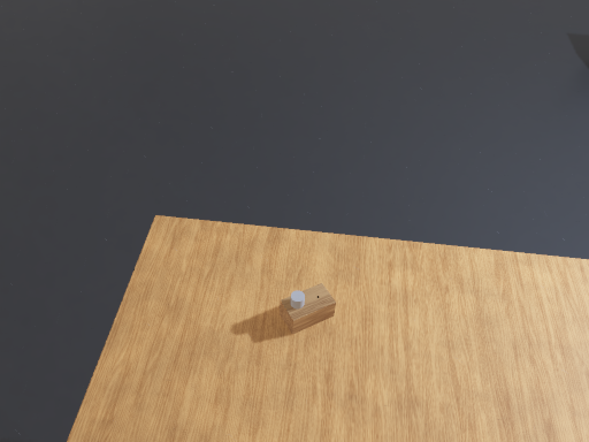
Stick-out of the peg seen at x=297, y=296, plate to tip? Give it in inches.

0.8 inches

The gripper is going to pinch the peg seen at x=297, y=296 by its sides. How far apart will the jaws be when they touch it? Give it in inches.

0.9 inches

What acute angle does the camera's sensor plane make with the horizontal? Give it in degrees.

45°

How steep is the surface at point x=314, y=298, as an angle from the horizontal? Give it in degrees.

0°

